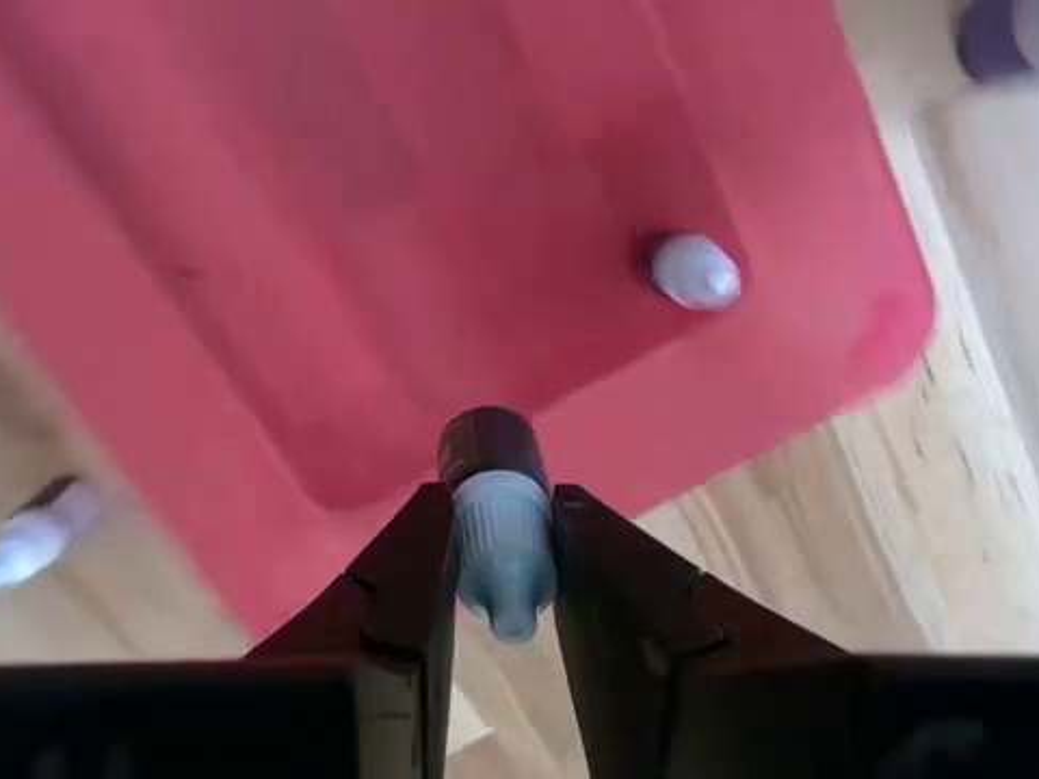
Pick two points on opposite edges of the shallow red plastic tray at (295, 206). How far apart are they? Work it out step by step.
Actual size ≈ 21.3 cm
Edge pixels: (7, 315), (929, 315)
Size in the image = 929 - 7 = 922 px
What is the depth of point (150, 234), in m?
0.211
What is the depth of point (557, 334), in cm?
22.5
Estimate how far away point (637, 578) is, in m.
0.073
